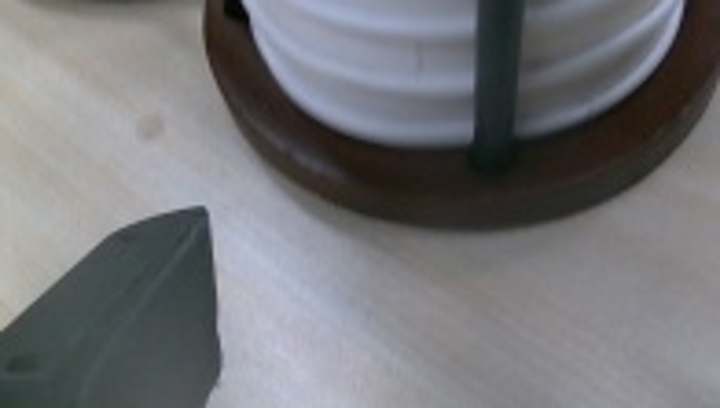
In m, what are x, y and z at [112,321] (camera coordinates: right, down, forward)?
(-0.022, 0.011, 0.075)

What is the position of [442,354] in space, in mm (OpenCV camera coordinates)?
(14, 25, 132)

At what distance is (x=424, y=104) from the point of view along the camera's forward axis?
130mm

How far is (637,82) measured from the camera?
0.453ft

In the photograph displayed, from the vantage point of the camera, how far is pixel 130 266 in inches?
3.37

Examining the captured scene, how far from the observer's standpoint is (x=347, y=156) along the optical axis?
143 mm

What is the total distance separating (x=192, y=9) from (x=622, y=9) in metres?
0.10

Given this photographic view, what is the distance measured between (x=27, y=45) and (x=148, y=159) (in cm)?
4.9

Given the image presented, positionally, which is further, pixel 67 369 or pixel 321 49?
pixel 321 49

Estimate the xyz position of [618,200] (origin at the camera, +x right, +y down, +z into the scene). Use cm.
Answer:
(4.8, -0.1, 14.3)

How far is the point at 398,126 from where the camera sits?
5.39 inches

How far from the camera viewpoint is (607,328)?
130mm

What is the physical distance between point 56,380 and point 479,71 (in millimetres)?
72

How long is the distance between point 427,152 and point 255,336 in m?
0.04

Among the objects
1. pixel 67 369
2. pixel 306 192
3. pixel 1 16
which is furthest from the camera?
pixel 1 16

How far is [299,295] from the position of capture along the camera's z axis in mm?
142

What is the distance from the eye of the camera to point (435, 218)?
0.457 ft

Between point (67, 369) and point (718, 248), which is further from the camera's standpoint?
point (718, 248)

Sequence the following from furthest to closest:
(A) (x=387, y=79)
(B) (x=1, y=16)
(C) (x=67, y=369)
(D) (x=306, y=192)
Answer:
(B) (x=1, y=16)
(D) (x=306, y=192)
(A) (x=387, y=79)
(C) (x=67, y=369)

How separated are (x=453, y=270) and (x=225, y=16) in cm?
7.2

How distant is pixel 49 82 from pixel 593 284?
124 mm

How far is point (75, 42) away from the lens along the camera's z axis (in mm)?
187

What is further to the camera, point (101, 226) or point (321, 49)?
point (101, 226)
